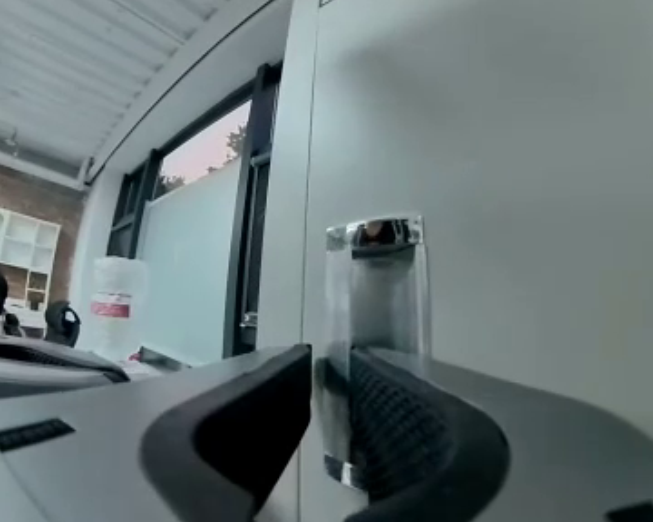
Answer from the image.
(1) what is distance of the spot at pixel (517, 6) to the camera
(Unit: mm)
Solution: approx. 72 mm
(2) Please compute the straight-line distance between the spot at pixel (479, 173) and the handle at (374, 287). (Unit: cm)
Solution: approx. 5.9 cm
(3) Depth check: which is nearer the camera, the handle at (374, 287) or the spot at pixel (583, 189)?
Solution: the spot at pixel (583, 189)
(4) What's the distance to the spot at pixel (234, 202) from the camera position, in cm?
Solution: approx. 141.6 cm
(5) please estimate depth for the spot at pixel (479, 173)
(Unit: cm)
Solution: approx. 8.3 cm
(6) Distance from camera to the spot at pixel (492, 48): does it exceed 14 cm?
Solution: no
